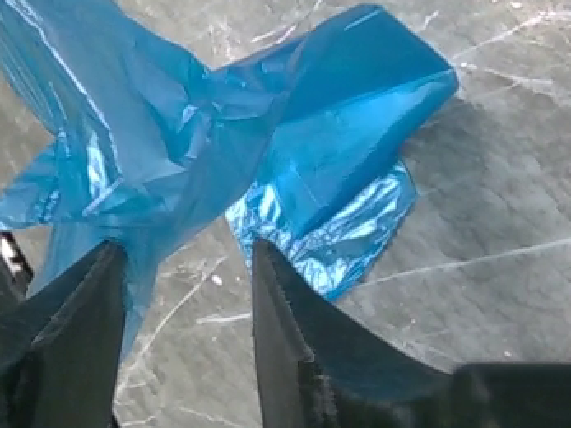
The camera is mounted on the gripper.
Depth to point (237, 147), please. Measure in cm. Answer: 15.9cm
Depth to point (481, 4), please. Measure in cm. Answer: 33.7cm
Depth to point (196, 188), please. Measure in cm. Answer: 14.6cm
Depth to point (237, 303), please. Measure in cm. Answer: 41.0cm
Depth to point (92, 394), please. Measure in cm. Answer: 10.6cm
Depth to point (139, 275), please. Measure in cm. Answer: 15.5cm
